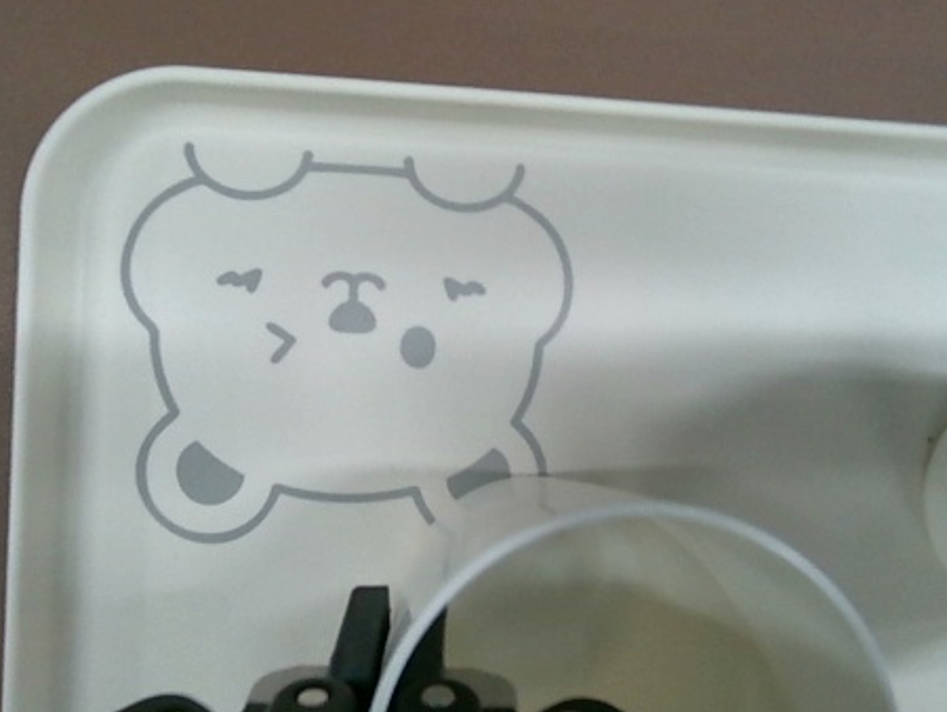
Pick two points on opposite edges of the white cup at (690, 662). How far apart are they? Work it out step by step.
True size ≈ 8.5 cm
Edges: (403, 629), (888, 685)
Apparent size = √((888 - 403)² + (685 - 629)²) = 488 px
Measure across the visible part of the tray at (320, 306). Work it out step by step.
True size ≈ 21.4 cm
Edges: (14, 416), (918, 489)
Apparent size = √((918 - 14)² + (489 - 416)²) = 907 px
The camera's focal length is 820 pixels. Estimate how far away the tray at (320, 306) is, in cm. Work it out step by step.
Distance = focal length × true size / apparent size = 820 × 21.4 / 907 = 19.3 cm
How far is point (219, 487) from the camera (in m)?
0.18
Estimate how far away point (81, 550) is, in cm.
17.9
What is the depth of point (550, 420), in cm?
19.1
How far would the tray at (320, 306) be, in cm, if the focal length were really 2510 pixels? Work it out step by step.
Distance = focal length × true size / apparent size = 2510 × 21.4 / 907 = 59.2 cm
